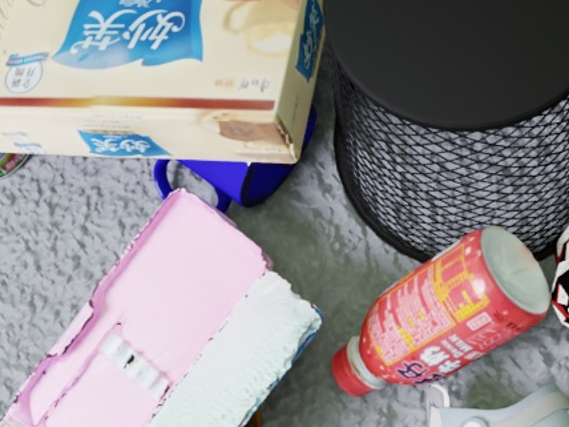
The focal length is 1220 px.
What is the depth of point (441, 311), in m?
0.68
